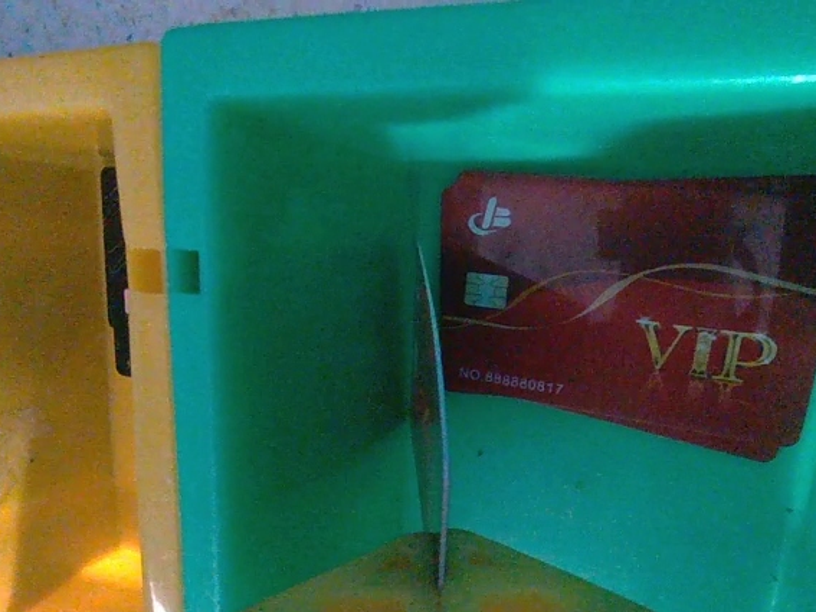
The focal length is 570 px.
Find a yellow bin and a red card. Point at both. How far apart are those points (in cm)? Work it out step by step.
Yellow bin: at (74, 490), depth: about 19.7 cm
Red card: at (662, 308), depth: about 12.8 cm
Offset in the image plane: about 18.8 cm
Depth offset = 19.7 - 12.8 = 6.9 cm
Distance = sqrt(offset in the image plane^2 + depth offset^2) = sqrt(18.8^2 + 6.9^2) = 20.0 cm
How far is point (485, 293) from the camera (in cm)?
14.2
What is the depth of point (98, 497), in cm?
20.6
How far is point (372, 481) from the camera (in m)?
0.14
